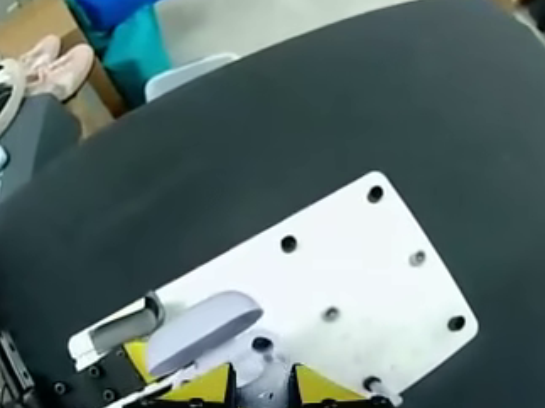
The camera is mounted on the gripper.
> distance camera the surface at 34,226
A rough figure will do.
29 cm
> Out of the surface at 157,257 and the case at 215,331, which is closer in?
the case at 215,331
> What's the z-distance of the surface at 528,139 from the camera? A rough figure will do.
31 cm
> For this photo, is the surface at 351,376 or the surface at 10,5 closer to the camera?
the surface at 351,376
